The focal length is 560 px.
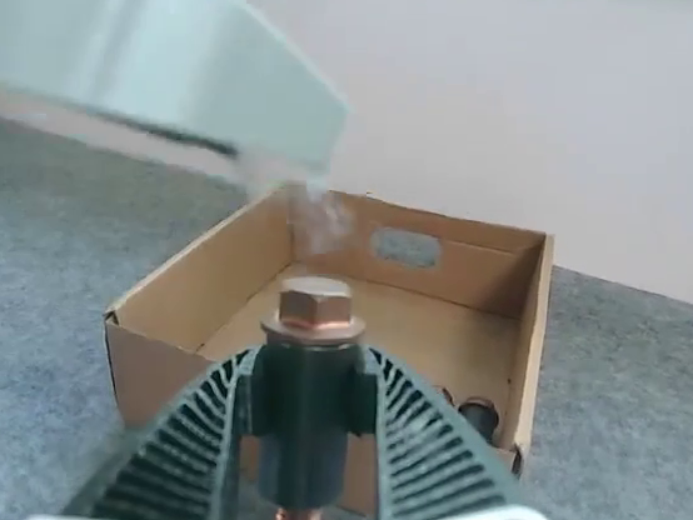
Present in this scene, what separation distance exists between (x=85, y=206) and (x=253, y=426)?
47.1cm

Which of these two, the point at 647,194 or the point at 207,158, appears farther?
the point at 207,158

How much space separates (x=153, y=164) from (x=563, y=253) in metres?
0.444

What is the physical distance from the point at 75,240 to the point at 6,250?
0.048 meters

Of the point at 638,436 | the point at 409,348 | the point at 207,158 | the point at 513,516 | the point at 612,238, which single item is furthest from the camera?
the point at 207,158

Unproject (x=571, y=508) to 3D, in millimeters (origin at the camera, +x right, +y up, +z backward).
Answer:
(100, -111, -249)

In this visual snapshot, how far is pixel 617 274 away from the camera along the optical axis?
1.362 ft

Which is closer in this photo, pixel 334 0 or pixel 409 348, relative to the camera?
pixel 409 348

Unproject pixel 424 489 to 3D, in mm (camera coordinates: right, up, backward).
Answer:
(12, -35, -85)

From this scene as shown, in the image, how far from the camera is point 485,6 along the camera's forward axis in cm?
38.0

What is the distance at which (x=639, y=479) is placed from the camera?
264 millimetres

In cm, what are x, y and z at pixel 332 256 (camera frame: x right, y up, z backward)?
(-1.0, 0.2, -40.7)

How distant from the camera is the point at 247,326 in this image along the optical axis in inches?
13.93

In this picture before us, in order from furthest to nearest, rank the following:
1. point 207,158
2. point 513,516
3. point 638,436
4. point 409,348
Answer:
point 207,158, point 409,348, point 638,436, point 513,516

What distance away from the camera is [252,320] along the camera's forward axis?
35.9 centimetres

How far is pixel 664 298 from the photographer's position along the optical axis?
40.9 cm

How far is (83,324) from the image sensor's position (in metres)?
0.371

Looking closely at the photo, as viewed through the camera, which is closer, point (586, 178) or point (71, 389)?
point (71, 389)

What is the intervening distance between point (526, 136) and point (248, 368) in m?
0.343

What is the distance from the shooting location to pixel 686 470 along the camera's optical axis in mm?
270

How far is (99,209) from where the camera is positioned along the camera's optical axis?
1.721 ft

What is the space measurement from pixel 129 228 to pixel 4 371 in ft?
0.623

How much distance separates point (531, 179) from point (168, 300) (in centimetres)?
27.0
